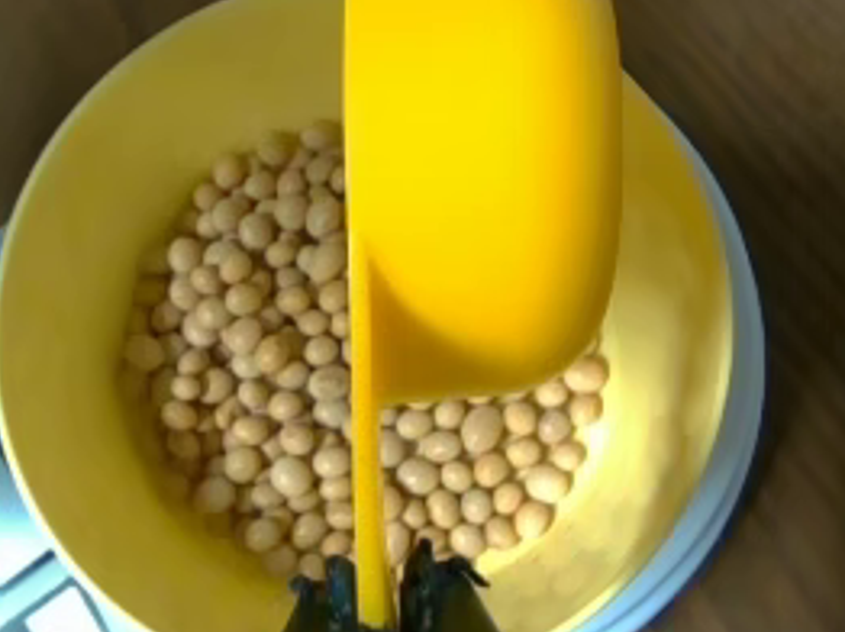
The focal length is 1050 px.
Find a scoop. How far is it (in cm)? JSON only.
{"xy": [482, 66], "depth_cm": 10.1}
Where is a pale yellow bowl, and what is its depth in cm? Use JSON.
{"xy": [230, 79], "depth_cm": 19.6}
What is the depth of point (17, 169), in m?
0.273
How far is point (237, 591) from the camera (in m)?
0.180
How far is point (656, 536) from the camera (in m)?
0.153
